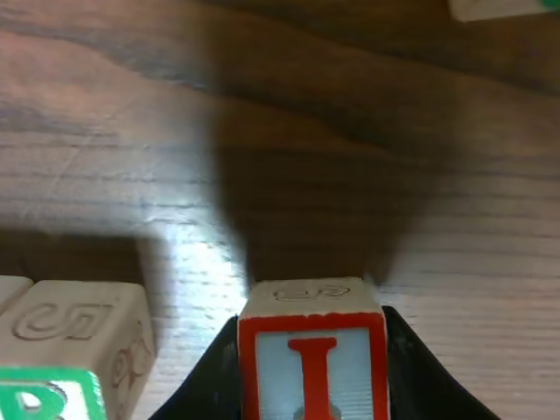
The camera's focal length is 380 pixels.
Point (186, 307) and point (79, 71) differ in depth, and the closer of them is point (79, 71).
The worktop at (457, 175) lies at roughly 91 mm from the camera.
The actual distance between the worktop at (457, 175) and point (287, 219) is close to 44 mm.
The camera sees point (471, 203) at a depth of 94 mm.
The 3D distance between point (292, 74) and point (79, 71) comes to 46 mm.
